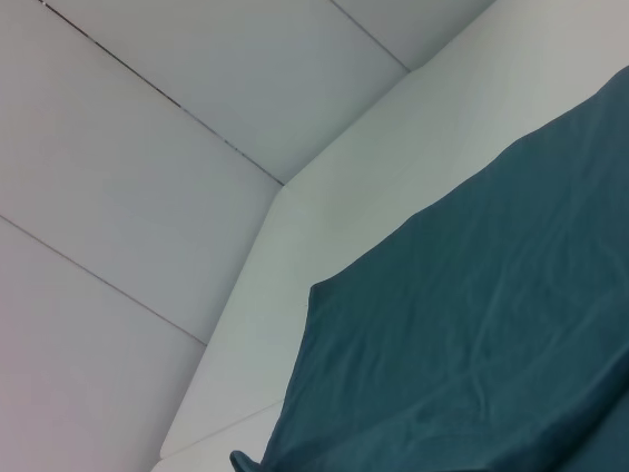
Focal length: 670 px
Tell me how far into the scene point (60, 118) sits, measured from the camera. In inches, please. ~42.9 inches
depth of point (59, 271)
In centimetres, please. ~100.7 centimetres
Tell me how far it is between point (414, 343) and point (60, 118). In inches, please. ~30.4 inches
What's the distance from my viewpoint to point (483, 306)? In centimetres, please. ~50.7 centimetres
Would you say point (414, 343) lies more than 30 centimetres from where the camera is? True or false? True
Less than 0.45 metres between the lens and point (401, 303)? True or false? False
